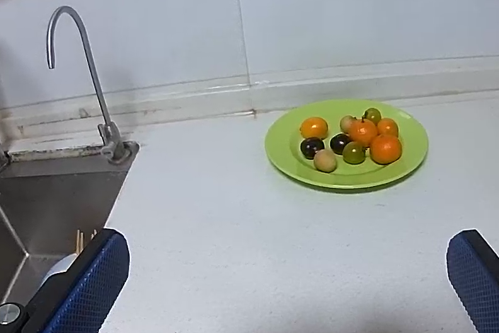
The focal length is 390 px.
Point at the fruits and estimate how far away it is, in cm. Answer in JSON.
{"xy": [351, 140], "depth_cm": 50.5}
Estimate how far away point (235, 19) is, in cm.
57.5
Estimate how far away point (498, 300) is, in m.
0.072
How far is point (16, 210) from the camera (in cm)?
57.4
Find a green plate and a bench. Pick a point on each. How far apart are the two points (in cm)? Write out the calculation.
Green plate: pixel (402, 170), depth ≈ 44.1 cm
Bench: pixel (292, 293), depth ≈ 32.5 cm
Difference in the image plane ≈ 16.4 cm
Depth difference = 44.1 - 32.5 = 11.6 cm
Straight-line distance = sqrt(difference in the image plane^2 + depth difference^2) = sqrt(16.4^2 + 11.6^2) = 20.1 cm
